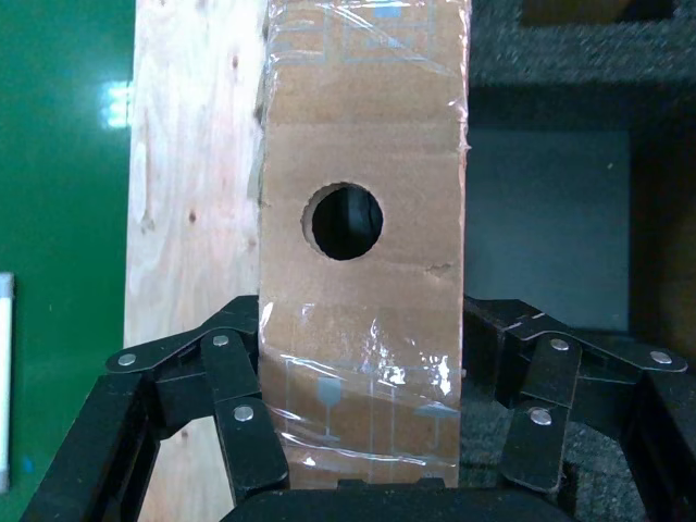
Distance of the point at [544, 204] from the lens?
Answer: 394 millimetres.
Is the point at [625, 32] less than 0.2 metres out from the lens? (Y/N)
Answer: N.
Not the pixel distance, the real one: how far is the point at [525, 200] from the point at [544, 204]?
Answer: 15 millimetres.
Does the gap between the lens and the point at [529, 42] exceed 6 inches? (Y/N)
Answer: Y.
